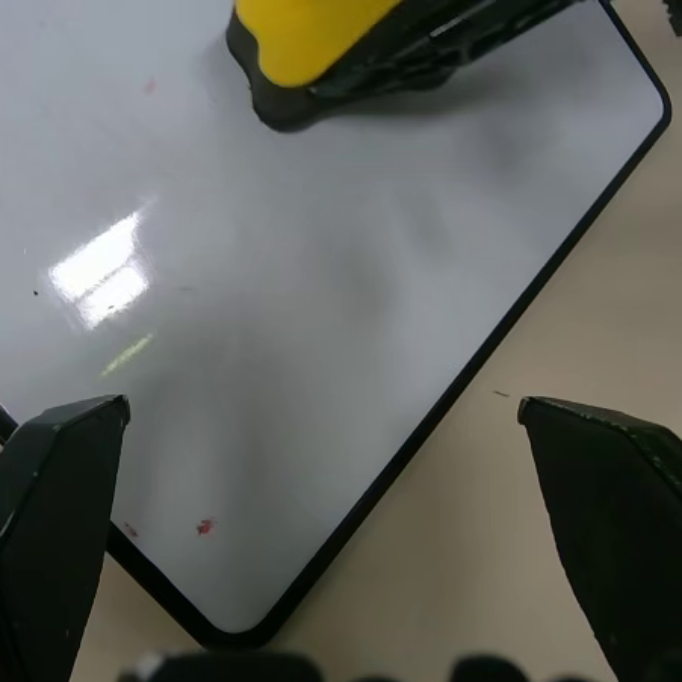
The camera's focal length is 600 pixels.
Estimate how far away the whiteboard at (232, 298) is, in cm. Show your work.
Real span ≈ 14.2 cm
Endpoints: (232, 58), (232, 635)
Span in the image = 635 - 58 = 577 px
Distance from the camera = focal length × real span / span in the image = 600 × 14.2 / 577 = 14.8 cm
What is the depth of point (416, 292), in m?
0.17
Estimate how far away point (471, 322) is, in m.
0.17
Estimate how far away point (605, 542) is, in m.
0.08
